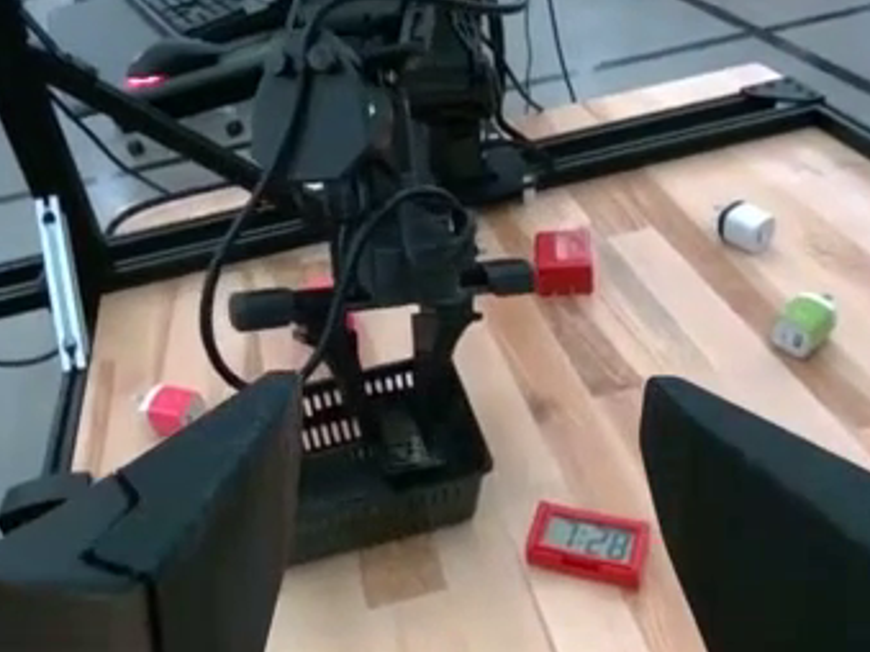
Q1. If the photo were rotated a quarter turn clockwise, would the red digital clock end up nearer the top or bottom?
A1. Bottom.

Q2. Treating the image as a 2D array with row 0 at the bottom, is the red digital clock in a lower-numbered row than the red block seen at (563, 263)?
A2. Yes.

